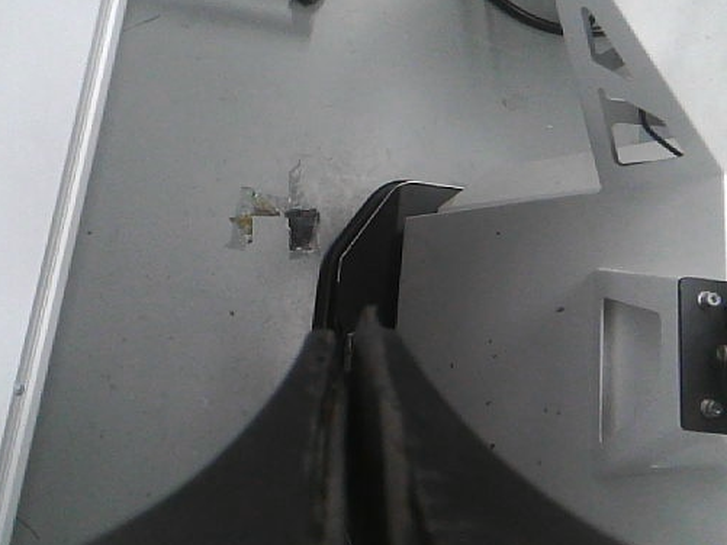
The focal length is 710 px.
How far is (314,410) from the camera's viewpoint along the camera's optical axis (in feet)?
0.263

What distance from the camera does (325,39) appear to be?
45.28 inches

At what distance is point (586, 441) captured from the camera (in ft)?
1.820

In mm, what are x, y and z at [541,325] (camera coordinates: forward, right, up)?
(623, 154, -45)

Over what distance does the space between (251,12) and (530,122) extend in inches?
19.63

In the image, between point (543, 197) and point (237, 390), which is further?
point (237, 390)

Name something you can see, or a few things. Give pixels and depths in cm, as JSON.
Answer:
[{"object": "speckled grey floor", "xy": [211, 121], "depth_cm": 109.4}, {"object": "white metal bracket", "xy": [588, 238], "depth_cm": 58.2}]

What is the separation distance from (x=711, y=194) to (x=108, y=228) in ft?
2.717

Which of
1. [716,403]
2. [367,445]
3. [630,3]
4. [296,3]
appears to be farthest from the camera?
[296,3]

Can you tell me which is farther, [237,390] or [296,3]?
[296,3]

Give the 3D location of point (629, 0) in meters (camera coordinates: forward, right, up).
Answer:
(0.415, 0.157, 0.161)

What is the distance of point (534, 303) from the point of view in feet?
2.093

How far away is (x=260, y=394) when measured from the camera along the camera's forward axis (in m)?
1.046

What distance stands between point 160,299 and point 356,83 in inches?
18.20

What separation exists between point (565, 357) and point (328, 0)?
807 mm

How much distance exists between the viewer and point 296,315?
1071 mm

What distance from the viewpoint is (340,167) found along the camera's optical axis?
3.672 feet

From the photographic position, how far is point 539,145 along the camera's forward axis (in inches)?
46.85
